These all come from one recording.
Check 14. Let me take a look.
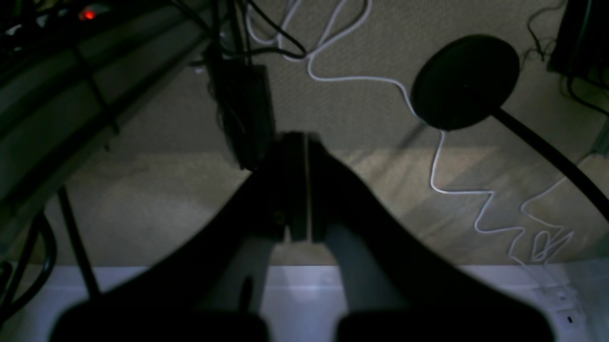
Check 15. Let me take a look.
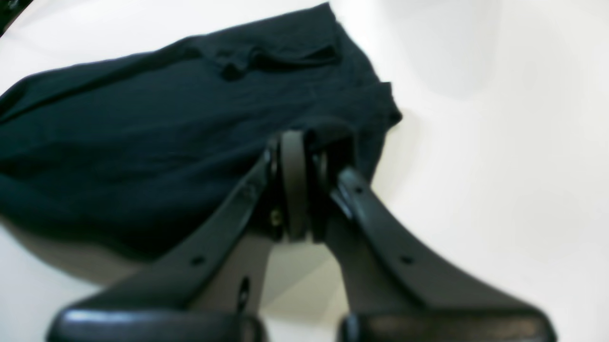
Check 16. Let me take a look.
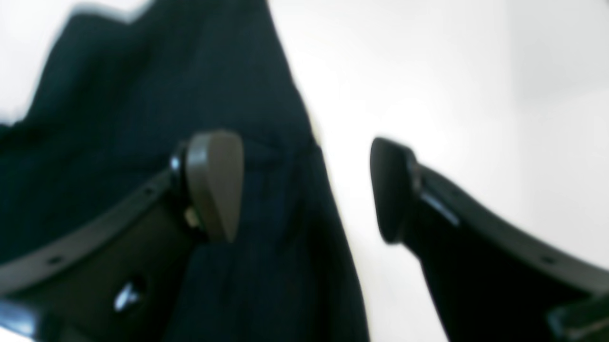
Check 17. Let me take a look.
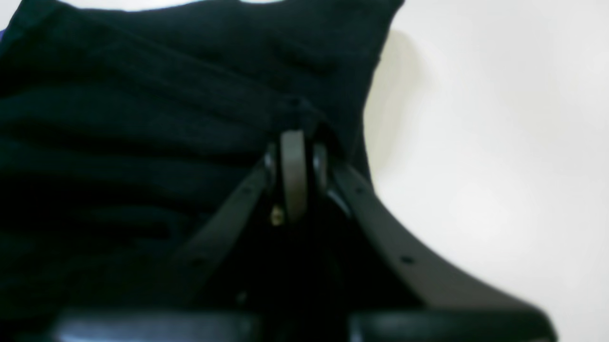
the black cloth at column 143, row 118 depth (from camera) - 140 millimetres.
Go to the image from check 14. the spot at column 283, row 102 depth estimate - 626 millimetres.
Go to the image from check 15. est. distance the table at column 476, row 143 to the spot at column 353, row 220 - 205 millimetres.
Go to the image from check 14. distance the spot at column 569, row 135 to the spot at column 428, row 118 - 427 millimetres.
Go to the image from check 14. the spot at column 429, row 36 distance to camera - 532 millimetres.
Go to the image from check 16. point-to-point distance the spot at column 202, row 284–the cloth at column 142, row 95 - 141 millimetres.
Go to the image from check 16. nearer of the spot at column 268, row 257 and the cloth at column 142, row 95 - The spot at column 268, row 257.
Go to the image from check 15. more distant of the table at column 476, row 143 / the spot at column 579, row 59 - The spot at column 579, row 59.
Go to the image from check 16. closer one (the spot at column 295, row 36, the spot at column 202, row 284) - The spot at column 202, row 284.
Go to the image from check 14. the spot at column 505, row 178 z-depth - 862 millimetres.
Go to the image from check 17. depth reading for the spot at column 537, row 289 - 122 millimetres.
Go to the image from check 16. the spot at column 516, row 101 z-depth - 172 millimetres.
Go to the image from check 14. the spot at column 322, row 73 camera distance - 578 millimetres.
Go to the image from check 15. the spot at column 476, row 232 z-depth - 186 millimetres.
